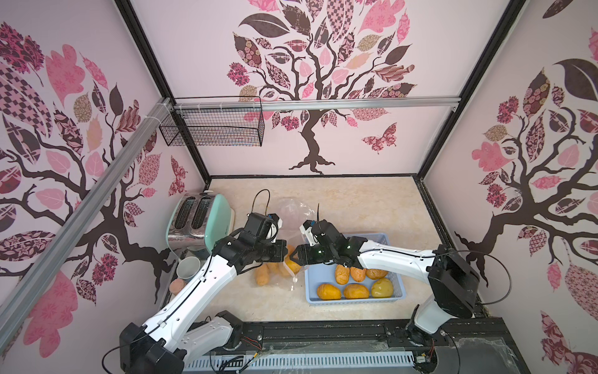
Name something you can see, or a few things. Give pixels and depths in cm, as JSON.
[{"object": "yellow green potato", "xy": [383, 286], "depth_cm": 82.2}, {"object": "mint green toaster", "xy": [196, 218], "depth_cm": 85.0}, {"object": "black wire basket", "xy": [238, 127], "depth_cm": 80.2}]
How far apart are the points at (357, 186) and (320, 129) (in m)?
0.36
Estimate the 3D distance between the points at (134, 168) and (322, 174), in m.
0.84
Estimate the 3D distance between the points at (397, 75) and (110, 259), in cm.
115.6
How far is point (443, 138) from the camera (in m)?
1.06
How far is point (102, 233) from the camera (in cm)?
63.0
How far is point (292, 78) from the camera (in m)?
0.88
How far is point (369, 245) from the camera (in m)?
0.60
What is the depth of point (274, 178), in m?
1.23
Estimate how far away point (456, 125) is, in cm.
100.8
